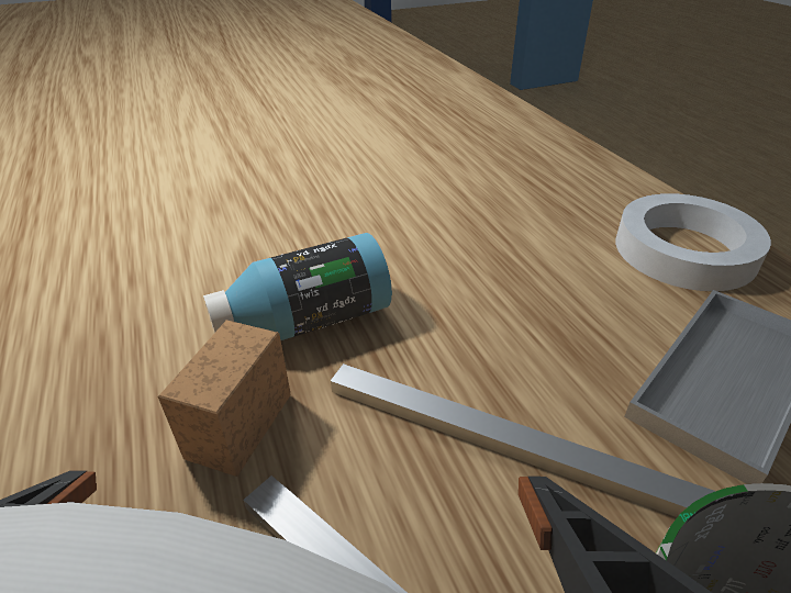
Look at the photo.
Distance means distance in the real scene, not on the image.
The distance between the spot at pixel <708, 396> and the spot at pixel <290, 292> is 0.263m.
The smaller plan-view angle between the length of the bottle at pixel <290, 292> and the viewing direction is 65°.
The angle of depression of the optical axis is 38°.
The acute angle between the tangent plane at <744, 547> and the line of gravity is 1°.
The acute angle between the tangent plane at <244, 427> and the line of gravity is 0°.
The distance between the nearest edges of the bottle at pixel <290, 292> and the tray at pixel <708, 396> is 0.163m.
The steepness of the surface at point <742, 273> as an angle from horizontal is 90°.
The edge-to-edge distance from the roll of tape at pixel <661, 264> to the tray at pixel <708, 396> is 0.016m.
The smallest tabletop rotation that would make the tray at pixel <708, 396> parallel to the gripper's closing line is 49°.
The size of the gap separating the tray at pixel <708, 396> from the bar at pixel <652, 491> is 0.018m.
